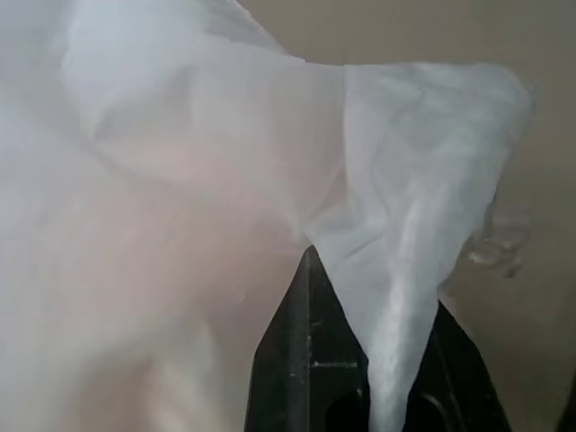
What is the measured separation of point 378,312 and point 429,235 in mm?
13

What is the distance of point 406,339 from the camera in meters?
0.060

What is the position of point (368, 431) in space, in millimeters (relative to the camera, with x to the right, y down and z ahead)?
(11, 28, 59)

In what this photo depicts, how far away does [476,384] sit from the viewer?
2.32 inches

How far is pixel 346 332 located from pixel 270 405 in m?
0.014

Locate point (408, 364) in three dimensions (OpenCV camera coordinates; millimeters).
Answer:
(16, 19, 59)

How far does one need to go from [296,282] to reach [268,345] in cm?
1.1

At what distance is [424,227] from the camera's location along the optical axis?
6.6 cm

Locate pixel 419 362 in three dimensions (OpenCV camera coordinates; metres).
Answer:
(0.017, 0.019, 0.059)

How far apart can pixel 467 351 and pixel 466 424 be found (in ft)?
0.036

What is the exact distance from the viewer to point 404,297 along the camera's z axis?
0.063 m

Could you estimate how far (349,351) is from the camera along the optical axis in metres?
0.060

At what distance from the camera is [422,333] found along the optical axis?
6.1 cm

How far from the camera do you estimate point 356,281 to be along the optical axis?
68 millimetres

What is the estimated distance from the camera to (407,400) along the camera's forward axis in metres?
0.058

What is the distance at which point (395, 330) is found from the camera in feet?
0.199
